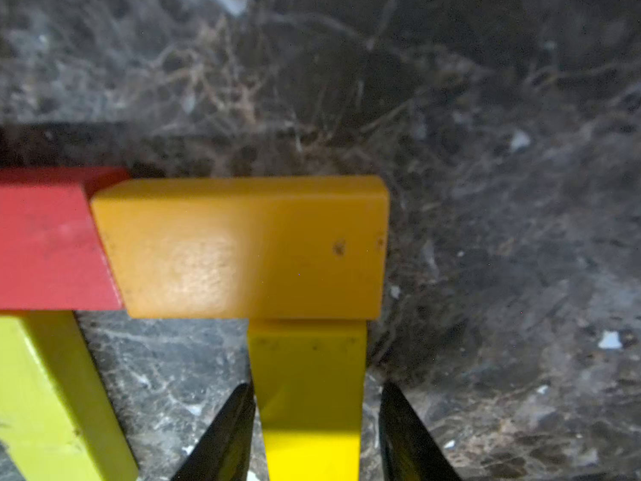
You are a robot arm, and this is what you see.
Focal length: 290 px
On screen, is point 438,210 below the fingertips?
no
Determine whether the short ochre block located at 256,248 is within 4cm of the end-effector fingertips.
no
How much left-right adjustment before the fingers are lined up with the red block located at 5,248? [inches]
left by 2.8in
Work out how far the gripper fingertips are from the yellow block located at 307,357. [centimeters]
approx. 3.0cm
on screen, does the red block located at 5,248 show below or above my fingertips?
above
